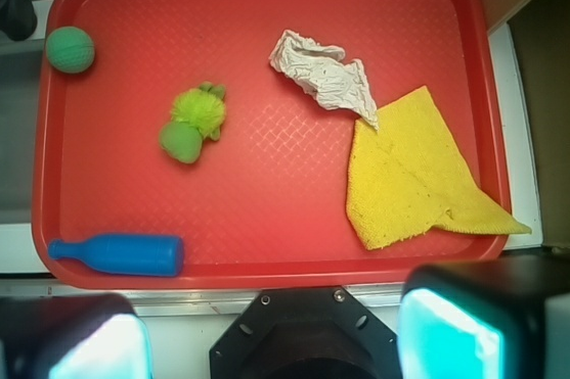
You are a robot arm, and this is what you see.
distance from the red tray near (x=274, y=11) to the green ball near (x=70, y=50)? About 179 mm apart.
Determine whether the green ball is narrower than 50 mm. Yes
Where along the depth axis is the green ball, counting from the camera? The depth is 271 mm.
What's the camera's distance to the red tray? That's 300 mm.
